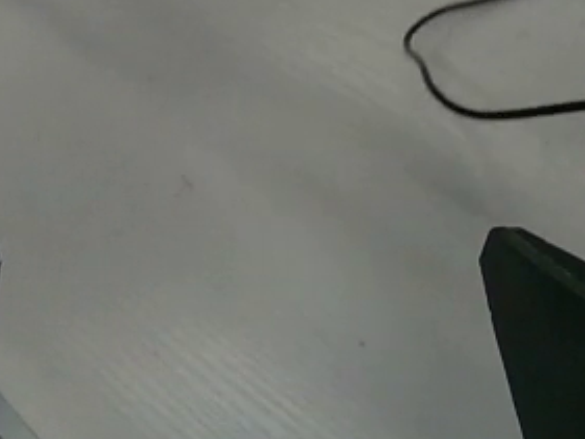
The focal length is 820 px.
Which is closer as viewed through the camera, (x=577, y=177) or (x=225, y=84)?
(x=577, y=177)

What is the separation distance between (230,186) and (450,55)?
97mm

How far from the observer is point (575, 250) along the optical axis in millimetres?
266

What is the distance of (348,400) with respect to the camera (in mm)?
282

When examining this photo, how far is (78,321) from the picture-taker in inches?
13.08

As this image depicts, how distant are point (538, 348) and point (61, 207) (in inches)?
10.27

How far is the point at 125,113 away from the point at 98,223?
49mm

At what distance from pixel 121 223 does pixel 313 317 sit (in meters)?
0.093

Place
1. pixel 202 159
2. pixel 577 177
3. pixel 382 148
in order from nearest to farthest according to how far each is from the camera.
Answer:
1. pixel 577 177
2. pixel 382 148
3. pixel 202 159

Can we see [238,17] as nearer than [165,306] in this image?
No

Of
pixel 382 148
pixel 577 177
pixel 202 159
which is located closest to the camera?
pixel 577 177

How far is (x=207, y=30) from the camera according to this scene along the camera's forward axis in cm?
34.5

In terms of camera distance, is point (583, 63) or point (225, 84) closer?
point (583, 63)

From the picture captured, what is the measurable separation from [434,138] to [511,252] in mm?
157

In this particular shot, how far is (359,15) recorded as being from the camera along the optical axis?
0.318 metres

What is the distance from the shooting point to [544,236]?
0.890 ft

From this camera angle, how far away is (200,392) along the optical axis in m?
0.304

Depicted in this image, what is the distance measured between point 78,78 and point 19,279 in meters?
0.094

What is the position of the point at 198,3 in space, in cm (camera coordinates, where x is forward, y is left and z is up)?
(35.0, 4.1, 9.5)

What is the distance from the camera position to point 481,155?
0.285 m

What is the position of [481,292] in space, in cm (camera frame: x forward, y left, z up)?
(27.4, -6.1, -2.3)

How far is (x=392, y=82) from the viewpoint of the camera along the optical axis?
30.5 cm

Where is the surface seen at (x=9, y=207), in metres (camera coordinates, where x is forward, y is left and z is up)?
(0.362, 0.127, 0.006)
